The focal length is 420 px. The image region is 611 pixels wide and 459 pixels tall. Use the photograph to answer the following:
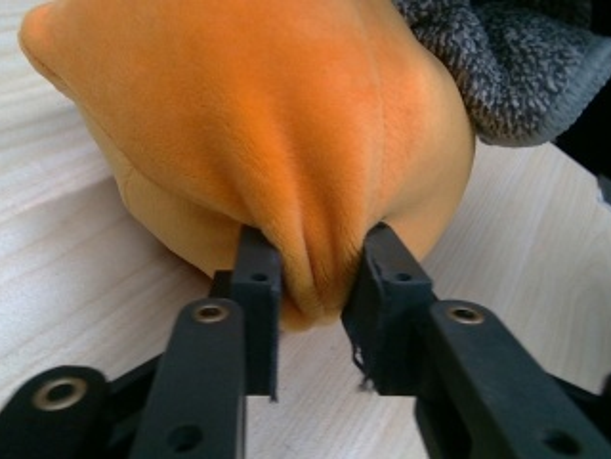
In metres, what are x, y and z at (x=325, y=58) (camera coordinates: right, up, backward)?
(0.004, 0.032, -0.078)

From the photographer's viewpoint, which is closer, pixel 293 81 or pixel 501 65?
pixel 293 81

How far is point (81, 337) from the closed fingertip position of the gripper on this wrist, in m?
0.07

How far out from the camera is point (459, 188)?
4.63 inches

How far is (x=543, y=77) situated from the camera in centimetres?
11.9

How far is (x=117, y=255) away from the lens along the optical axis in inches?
5.50

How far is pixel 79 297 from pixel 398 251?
0.328ft

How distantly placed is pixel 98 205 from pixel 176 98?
0.09 metres

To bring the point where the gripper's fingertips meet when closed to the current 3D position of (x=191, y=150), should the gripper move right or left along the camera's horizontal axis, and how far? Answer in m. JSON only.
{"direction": "left", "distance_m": 0.025}

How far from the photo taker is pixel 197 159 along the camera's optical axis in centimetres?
8.4

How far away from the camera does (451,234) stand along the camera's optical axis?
0.23m

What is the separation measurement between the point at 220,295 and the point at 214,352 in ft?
0.08

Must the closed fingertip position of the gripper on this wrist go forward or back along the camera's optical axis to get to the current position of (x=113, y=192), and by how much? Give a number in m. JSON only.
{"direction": "forward", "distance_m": 0.040}

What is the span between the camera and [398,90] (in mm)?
86

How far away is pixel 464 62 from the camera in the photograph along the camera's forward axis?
0.10 metres

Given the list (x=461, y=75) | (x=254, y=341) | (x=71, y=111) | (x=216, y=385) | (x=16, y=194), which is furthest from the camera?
(x=71, y=111)

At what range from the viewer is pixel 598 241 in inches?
12.21

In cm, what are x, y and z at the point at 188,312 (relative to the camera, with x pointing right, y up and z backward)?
(-2.0, -1.4, -6.8)

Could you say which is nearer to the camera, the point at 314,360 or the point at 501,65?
the point at 501,65

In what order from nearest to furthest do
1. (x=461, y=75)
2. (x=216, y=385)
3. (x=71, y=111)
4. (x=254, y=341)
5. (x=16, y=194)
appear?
1. (x=216, y=385)
2. (x=254, y=341)
3. (x=461, y=75)
4. (x=16, y=194)
5. (x=71, y=111)

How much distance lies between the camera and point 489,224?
25.9 cm

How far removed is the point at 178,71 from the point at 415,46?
0.05m

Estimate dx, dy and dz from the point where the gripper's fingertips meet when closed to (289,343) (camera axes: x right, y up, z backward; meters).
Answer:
(-0.008, -0.033, -0.035)

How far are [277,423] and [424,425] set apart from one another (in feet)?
0.23

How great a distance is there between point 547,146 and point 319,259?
0.38 meters

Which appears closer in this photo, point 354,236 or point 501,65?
point 354,236

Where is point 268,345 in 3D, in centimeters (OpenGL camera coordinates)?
(-0.7, -2.1, -7.6)
